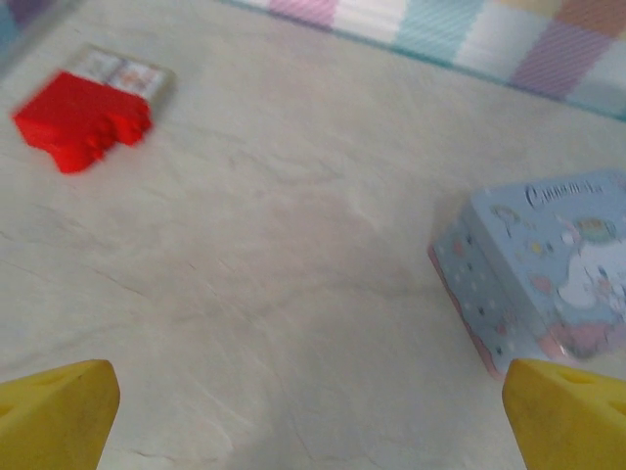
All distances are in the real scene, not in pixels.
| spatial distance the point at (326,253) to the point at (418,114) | 22.8cm. |
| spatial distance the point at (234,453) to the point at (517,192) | 26.8cm. |
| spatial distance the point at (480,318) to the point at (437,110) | 27.0cm. |
